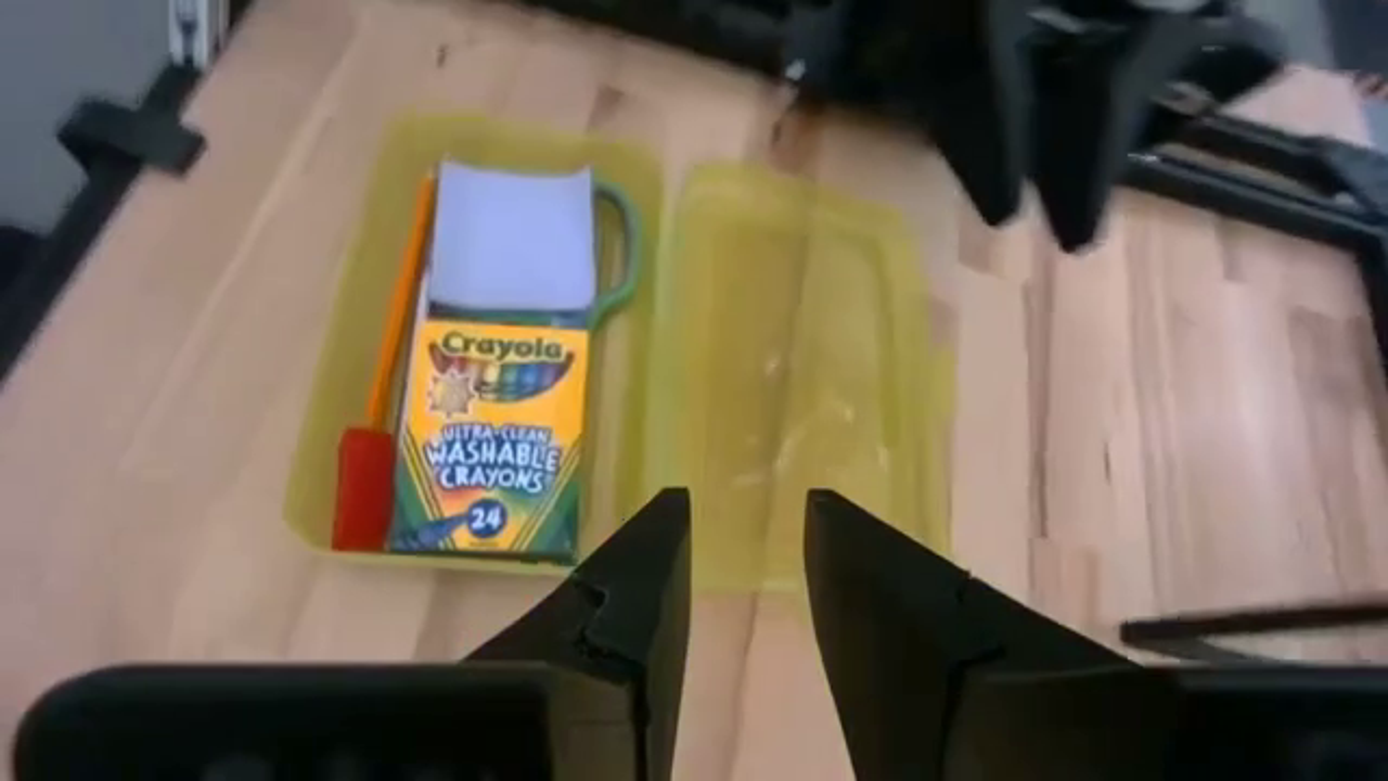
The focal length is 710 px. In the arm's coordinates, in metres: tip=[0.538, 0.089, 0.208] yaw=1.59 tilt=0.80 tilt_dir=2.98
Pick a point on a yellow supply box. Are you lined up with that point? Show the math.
Yellow supply box: at (623, 443)
Going straight down, the gripper lands at: (629, 639)
Offset right in the image ≈ -0.006 m
Offset up in the image ≈ 0.086 m
Image right, in the arm's axes = (cos(yaw), sin(yaw)) = (cos(1.59), sin(1.59)) = (-0.019, 1.000)
Image up, in the arm's axes = (-sin(yaw), cos(yaw)) = (-1.000, -0.019)
Move = offset right * image right + offset up * image up = -0.006 * (-0.019, 1.000) + 0.086 * (-1.000, -0.019) = (-0.086, -0.008) m
New position = tip + move = (0.538, 0.089) + (-0.086, -0.008) = (0.452, 0.081) m
Length of the move = sqrt((-0.086)^2 + (-0.008)^2) = 0.086 m
Lined up (within 0.02 m)? 0.086 >= 0.02, so no
